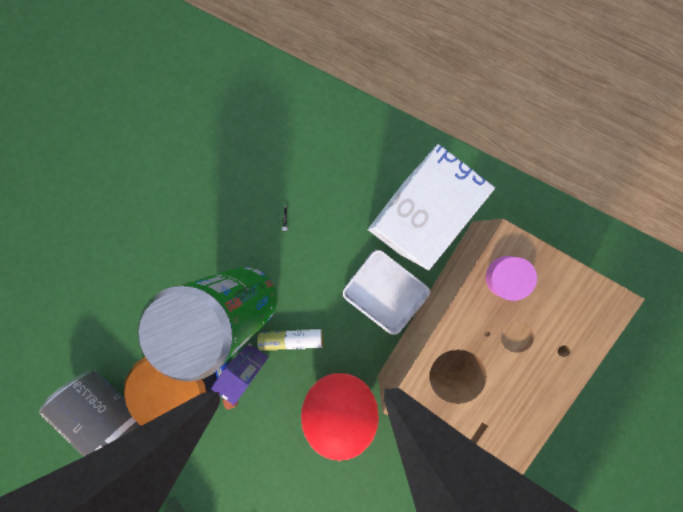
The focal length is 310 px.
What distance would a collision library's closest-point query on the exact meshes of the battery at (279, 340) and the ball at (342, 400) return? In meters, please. 0.03
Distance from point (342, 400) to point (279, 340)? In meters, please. 0.09
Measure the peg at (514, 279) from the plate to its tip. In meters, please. 0.01
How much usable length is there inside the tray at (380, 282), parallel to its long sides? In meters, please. 0.07
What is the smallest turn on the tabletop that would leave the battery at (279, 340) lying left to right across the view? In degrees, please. 4
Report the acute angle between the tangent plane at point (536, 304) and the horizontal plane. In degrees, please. 0
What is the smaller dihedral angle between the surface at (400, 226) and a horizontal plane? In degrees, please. 0
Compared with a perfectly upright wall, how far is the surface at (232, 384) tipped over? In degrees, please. 89
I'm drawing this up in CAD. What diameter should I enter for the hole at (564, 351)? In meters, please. 0.01
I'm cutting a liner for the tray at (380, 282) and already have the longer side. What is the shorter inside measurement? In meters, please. 0.06
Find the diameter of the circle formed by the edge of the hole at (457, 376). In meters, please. 0.05
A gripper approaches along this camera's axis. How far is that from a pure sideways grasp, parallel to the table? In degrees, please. 84
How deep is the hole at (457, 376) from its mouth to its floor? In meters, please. 0.06
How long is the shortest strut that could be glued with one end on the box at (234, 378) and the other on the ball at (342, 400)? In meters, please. 0.05
